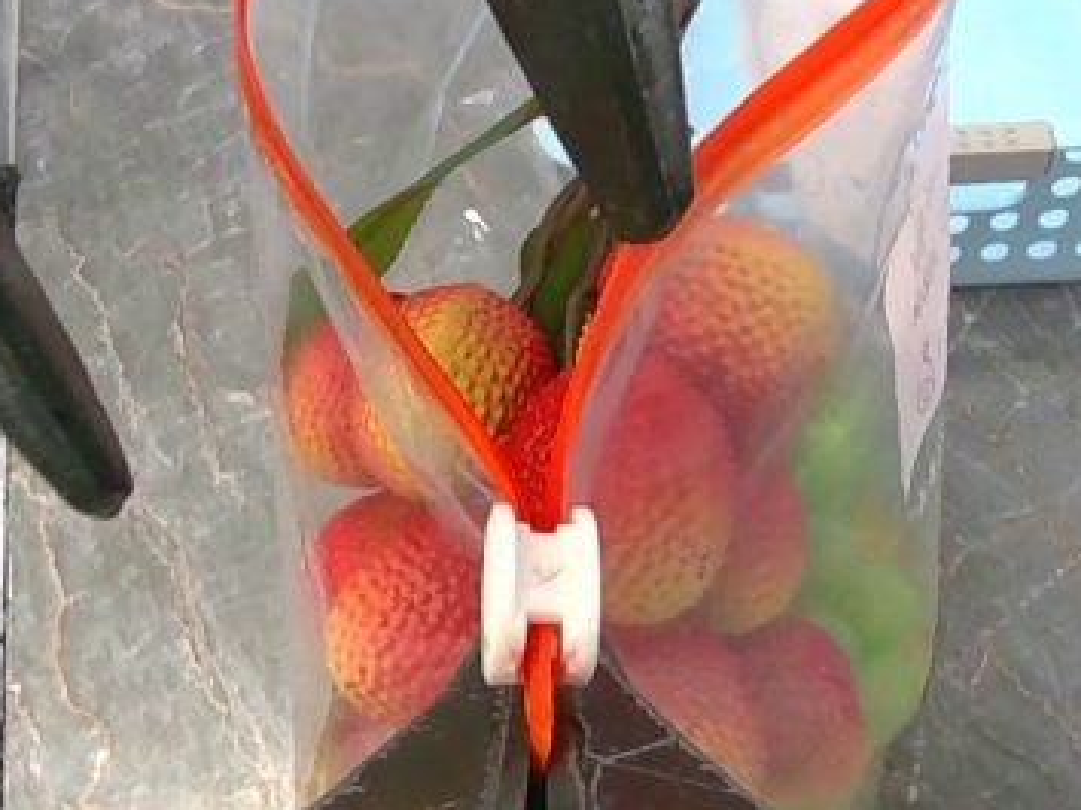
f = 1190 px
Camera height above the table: 332 millimeters.
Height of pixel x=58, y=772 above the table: 0 millimeters.
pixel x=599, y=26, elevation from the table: 265 millimeters.
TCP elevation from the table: 194 millimeters.
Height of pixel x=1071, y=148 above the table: 82 millimeters.
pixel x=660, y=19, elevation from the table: 264 millimeters.
